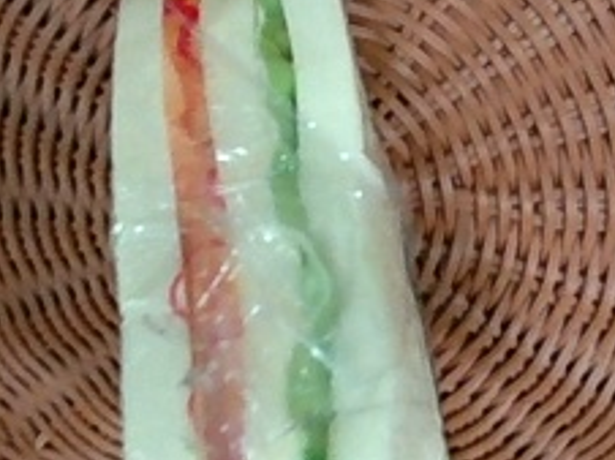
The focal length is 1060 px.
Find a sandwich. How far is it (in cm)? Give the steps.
Location: (265, 379)
Opposite edges: (121, 336), (420, 325)
Size in pixels = √((420 - 121)² + (336 - 325)²) = 299 px
Real size ≈ 5.4 cm
Depth = focal length × real size / size in pixels = 1060 × 5.4 / 299 = 19.1 cm
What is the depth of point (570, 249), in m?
0.251
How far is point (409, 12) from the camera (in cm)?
24.5
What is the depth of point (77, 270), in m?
0.272
